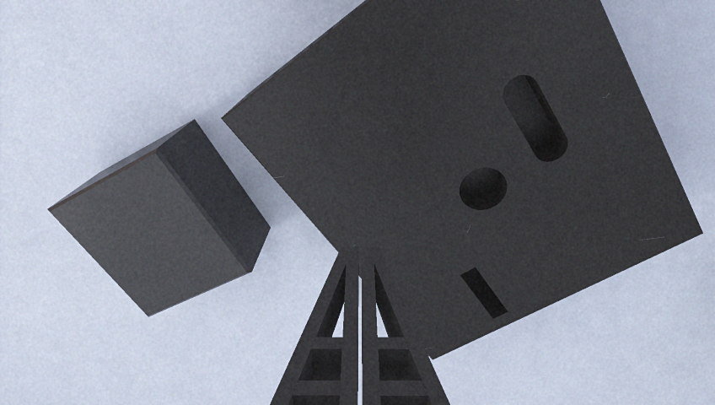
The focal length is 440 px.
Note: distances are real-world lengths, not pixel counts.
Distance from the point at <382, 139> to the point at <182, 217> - 3 inches
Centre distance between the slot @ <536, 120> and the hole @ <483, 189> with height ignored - 1 inch
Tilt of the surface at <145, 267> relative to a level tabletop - 0°
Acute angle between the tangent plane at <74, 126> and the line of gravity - 90°
